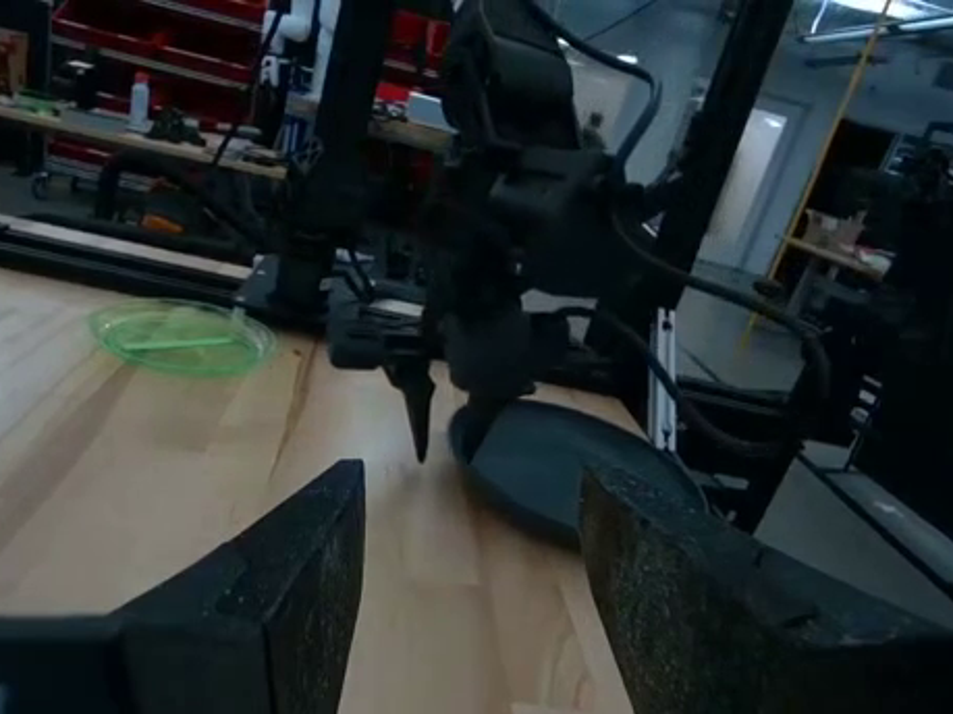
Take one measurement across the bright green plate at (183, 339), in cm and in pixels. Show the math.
Real size: about 16.1 cm
Opposite edges: (89, 322), (271, 352)
Size in pixels = sqrt((271 - 89)^2 + (352 - 322)^2) = 184 px
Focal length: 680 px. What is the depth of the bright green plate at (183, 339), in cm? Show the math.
Distance from the camera = focal length * real size / size in pixels = 680 * 16.1 / 184 = 59.5 cm
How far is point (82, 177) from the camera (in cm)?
346.3
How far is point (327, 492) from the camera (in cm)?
9.1
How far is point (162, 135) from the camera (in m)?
2.840
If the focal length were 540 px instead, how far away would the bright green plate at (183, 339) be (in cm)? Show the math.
Distance from the camera = focal length * real size / size in pixels = 540 * 16.1 / 184 = 47.2 cm
